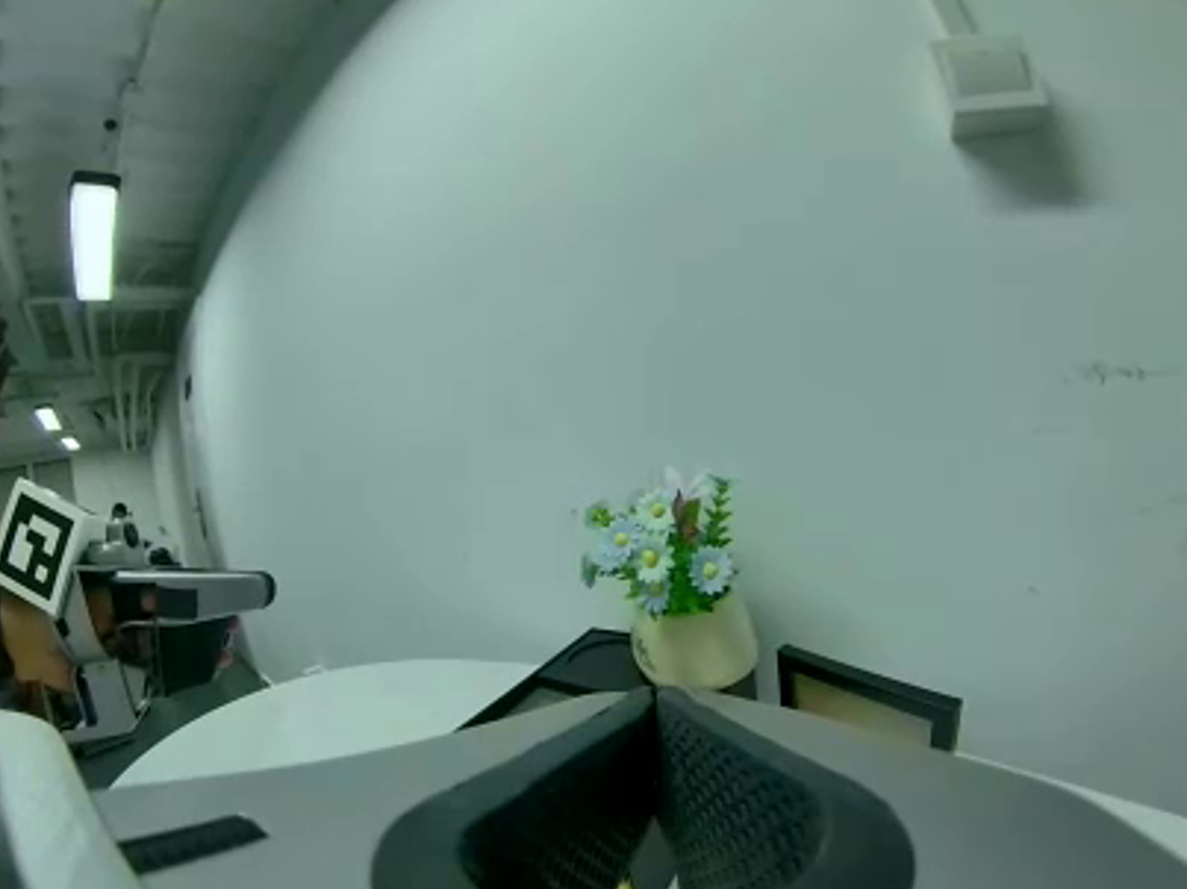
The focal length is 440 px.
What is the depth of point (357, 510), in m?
0.857
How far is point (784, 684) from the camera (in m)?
0.360
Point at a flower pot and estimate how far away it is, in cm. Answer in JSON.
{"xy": [705, 652], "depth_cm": 35.8}
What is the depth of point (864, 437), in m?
0.387
